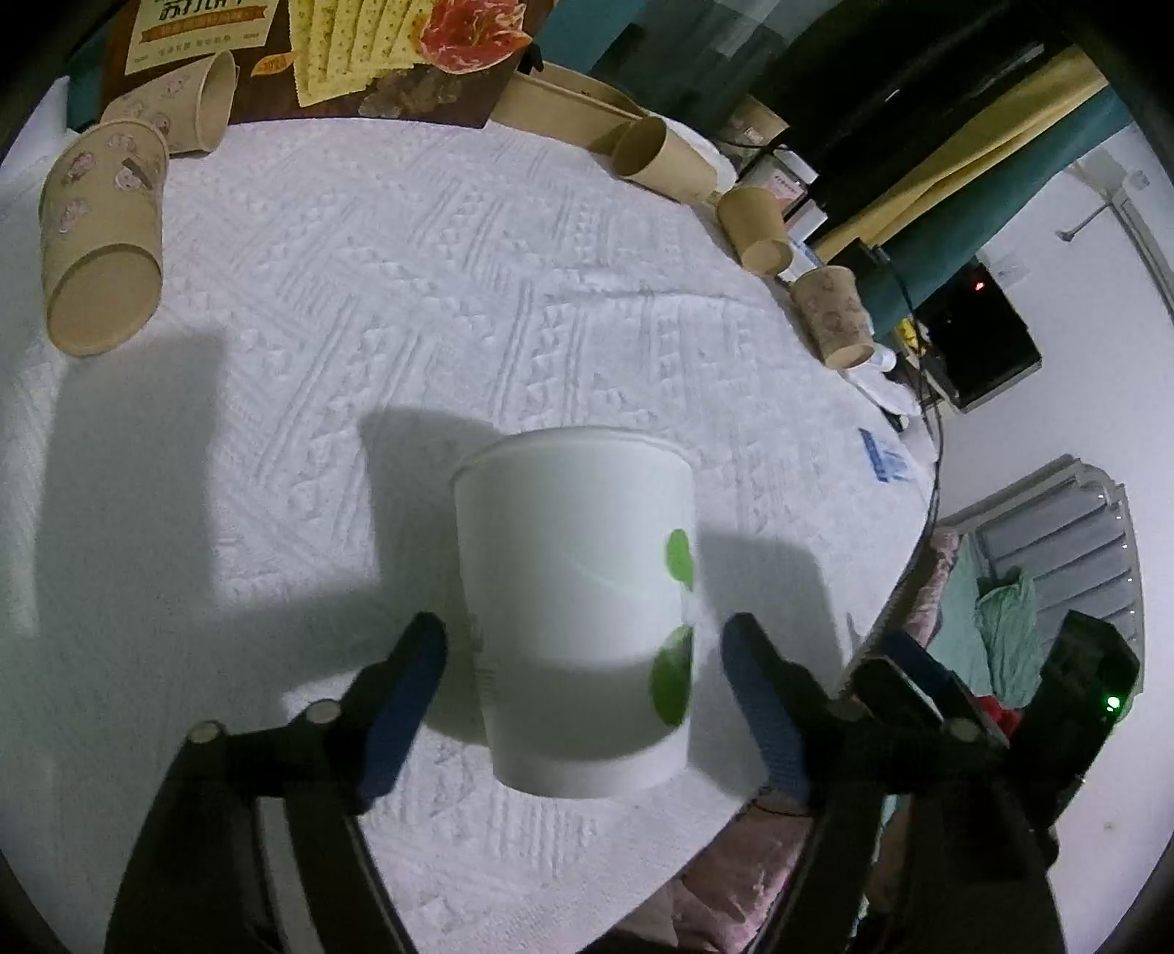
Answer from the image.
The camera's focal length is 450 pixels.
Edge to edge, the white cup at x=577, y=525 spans 52 mm.
